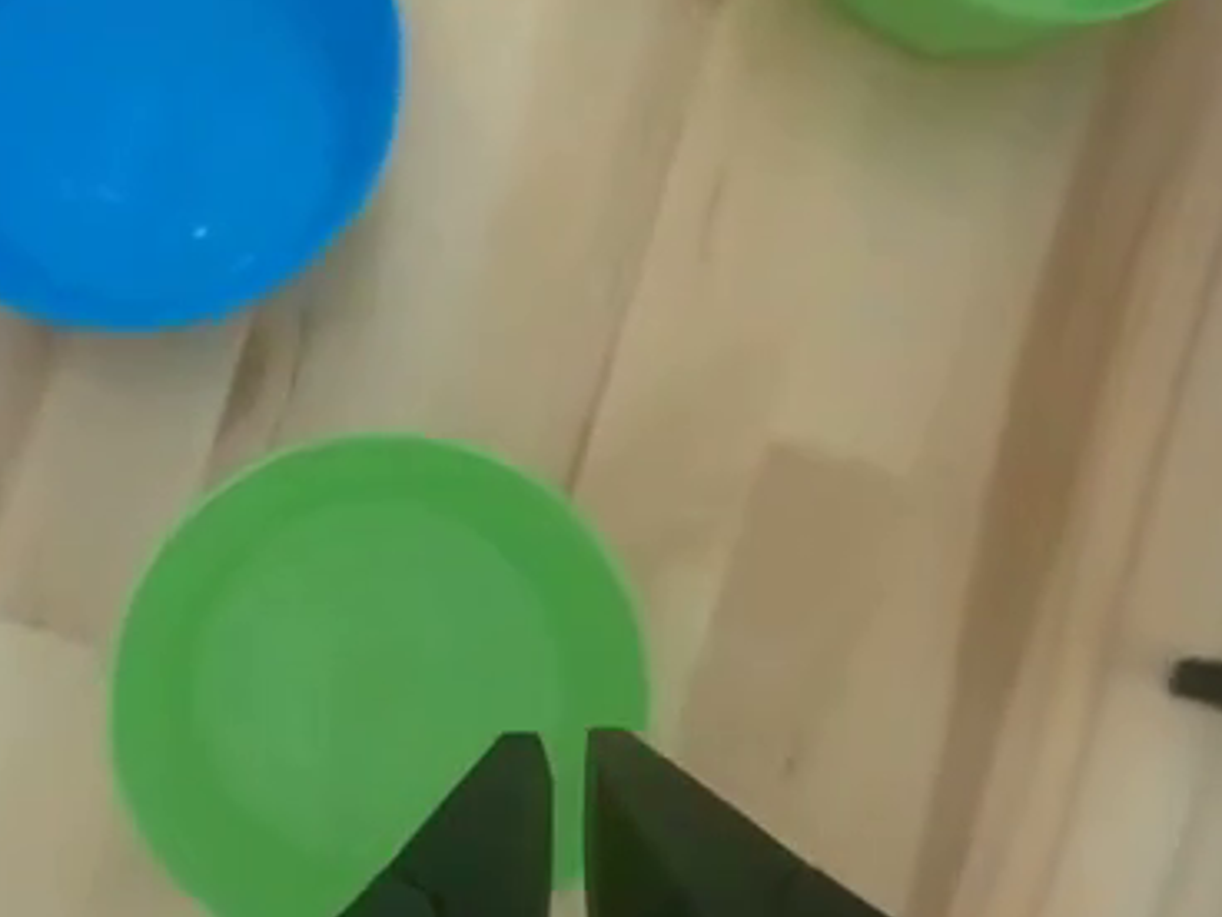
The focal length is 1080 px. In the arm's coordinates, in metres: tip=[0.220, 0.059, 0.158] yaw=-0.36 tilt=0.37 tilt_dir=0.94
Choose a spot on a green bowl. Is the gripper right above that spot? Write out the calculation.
Green bowl: pixel (363, 682)
Where the gripper would land: (444, 658)
Error right in the image ≈ -0.021 m
Error up in the image ≈ -0.007 m
Image right, in the arm's axes = (cos(yaw), sin(yaw)) = (cos(-0.36), sin(-0.36)) = (0.936, -0.352)
Image up, in the arm's axes = (-sin(yaw), cos(yaw)) = (0.352, 0.936)
Move = error right * image right + error up * image up = -0.021 * (0.936, -0.352) + (-0.007) * (0.352, 0.936) = (-0.022, 0.001) m
Goal = tip + move = (0.220, 0.059) + (-0.022, 0.001) = (0.198, 0.060) m
Distance to move = sqrt((-0.022)^2 + 0.001^2) = 0.022 m
Lined up (within 0.02 m)? 0.022 >= 0.02, so no
